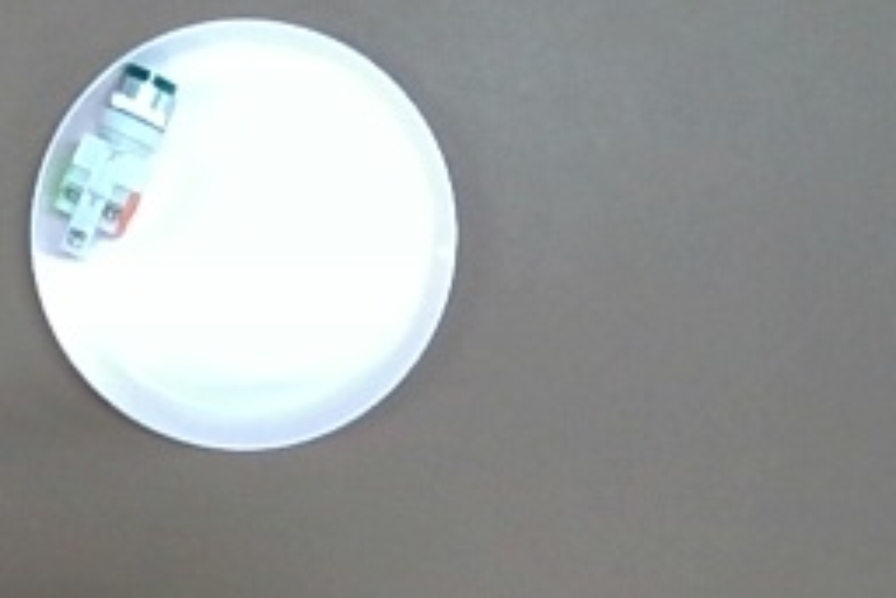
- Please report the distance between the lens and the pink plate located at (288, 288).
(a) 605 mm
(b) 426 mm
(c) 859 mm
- (a) 605 mm
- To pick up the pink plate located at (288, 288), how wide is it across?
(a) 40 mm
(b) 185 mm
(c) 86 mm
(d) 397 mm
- (b) 185 mm
